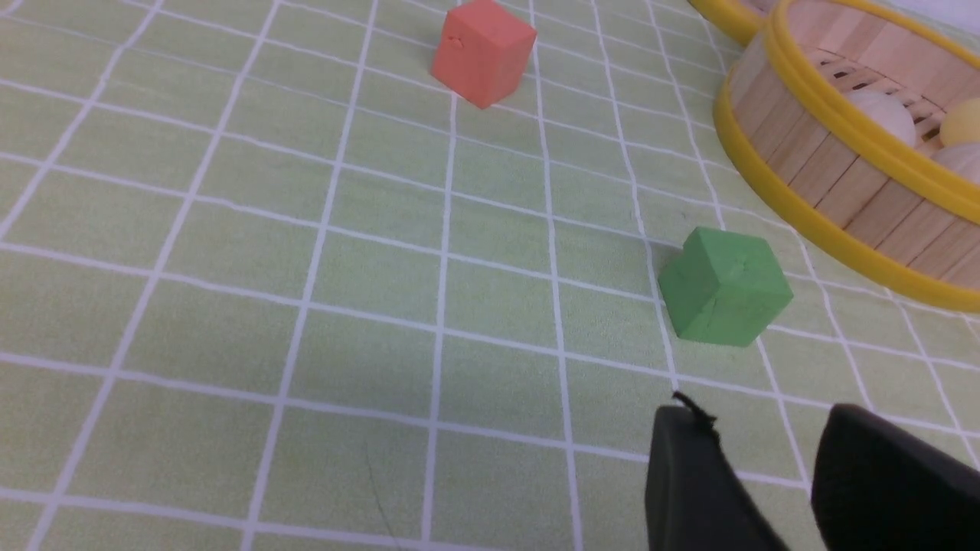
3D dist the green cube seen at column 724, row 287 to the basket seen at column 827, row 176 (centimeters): 13.1
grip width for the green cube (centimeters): 5.6
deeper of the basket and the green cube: basket
